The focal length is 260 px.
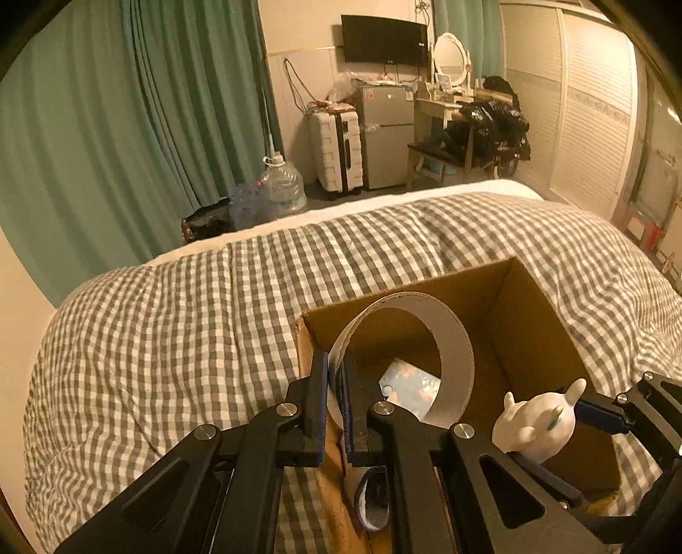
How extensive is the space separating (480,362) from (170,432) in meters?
0.341

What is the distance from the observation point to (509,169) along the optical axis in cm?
194.0

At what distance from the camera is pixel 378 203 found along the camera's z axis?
0.555 meters

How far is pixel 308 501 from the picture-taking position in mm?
182

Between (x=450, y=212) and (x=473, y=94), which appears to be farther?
(x=473, y=94)

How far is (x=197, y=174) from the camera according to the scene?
1786mm

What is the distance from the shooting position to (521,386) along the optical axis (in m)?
0.189

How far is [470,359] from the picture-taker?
5.00 inches

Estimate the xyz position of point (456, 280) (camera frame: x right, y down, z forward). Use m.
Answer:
(0.095, -0.008, 0.182)

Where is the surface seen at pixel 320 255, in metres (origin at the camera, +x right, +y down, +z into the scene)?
(-0.013, -0.047, 0.342)

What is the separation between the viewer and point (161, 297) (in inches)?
13.38

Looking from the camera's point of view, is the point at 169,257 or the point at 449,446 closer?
the point at 449,446

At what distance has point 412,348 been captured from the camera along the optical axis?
0.245m

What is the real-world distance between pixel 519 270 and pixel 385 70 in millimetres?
2221

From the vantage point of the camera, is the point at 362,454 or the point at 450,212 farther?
the point at 450,212

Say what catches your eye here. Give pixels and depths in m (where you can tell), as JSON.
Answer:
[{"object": "white suitcase", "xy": [337, 154], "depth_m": 1.584}, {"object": "light blue packet", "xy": [409, 388], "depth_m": 0.210}, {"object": "open cardboard box", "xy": [533, 324], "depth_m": 0.166}, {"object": "white bear toy", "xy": [537, 426]}, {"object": "wide cardboard ring", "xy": [452, 354]}, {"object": "small fridge", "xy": [386, 132], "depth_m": 1.573}]

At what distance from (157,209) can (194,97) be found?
3.092ft

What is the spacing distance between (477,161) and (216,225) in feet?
5.634
